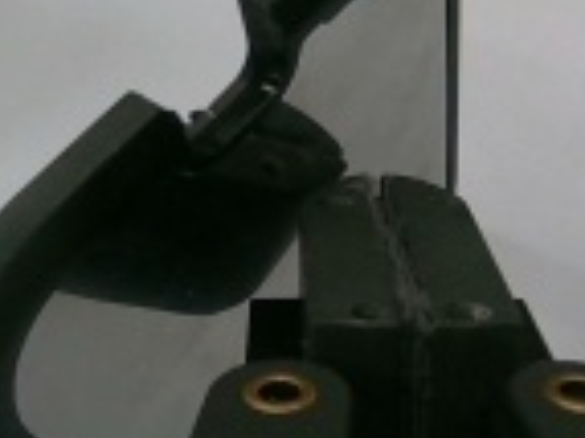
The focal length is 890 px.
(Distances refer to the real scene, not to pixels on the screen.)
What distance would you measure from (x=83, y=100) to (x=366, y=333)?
303 millimetres

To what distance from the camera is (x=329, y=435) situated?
68 mm

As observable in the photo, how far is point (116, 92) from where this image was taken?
0.359 m

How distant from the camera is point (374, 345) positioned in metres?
0.081

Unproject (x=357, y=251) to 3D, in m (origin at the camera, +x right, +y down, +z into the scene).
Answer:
(0.007, 0.004, 0.096)

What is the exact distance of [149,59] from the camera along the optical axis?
368 mm

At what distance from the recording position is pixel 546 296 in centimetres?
24.0

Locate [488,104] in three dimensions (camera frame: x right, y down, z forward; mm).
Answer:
(65, -38, 292)

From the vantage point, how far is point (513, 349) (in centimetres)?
8.1

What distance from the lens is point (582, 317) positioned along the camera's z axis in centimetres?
23.3

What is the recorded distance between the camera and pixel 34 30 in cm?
41.0

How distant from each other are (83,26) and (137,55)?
43 millimetres
